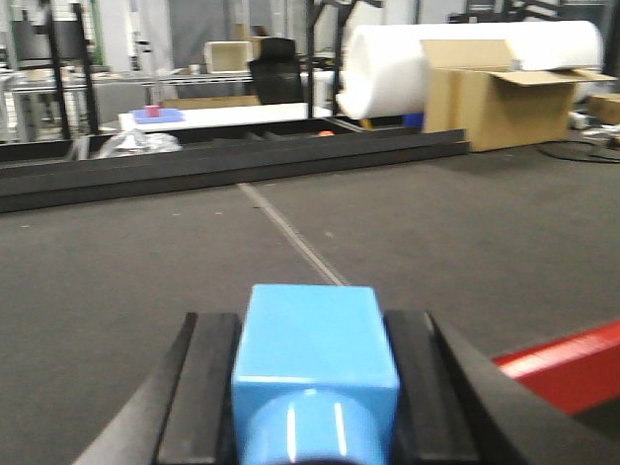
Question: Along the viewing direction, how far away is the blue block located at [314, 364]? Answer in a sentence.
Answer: The picture puts the blue block located at [314, 364] at a depth of 0.090 m.

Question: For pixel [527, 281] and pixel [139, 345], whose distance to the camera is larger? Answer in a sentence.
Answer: Comparing how far pixel [527, 281] and pixel [139, 345] are from the camera, the farther is pixel [527, 281].

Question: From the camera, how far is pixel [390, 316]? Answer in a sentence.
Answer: The distance between the lens and pixel [390, 316] is 0.111 m.

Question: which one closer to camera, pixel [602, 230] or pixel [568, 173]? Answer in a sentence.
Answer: Between pixel [568, 173] and pixel [602, 230], the nearer to the camera turns out to be pixel [602, 230].

